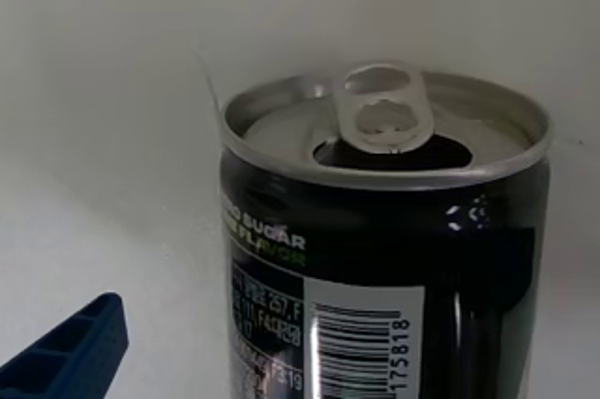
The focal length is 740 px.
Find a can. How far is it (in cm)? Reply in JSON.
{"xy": [392, 375], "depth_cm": 9.9}
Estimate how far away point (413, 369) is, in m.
0.099
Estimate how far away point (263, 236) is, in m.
0.099
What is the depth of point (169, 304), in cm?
16.3
